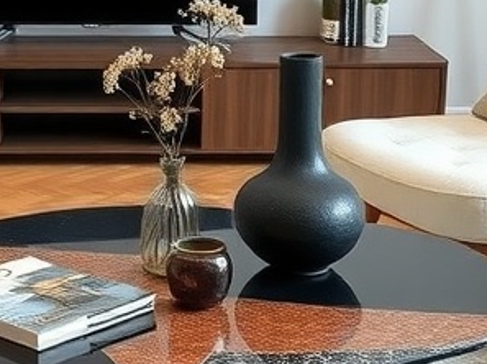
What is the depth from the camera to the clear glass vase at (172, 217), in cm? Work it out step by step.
Edge pixels: (171, 157), (164, 277)
True span across the line of sight ≈ 21.3 cm
Apparent span = √((171 - 164)² + (277 - 157)²) = 120 px
Focal length ≈ 1390 px
Distance from the camera = focal length × true span / apparent span = 1390 × 21.3 / 120 = 246.7 cm
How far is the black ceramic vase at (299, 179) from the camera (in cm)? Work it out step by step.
Edge pixels: (282, 56), (339, 261)
True span across the line of sight ≈ 37.2 cm
Apparent span = √((339 - 282)² + (261 - 56)²) = 213 px
Distance from the camera = focal length × true span / apparent span = 1390 × 37.2 / 213 = 242.8 cm
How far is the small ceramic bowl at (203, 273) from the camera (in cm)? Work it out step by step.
Edge pixels: (200, 235), (200, 310)
True span across the line of sight ≈ 12.3 cm
Apparent span = 310 - 235 = 75 px
Distance from the camera = focal length × true span / apparent span = 1390 × 12.3 / 75 = 228.0 cm
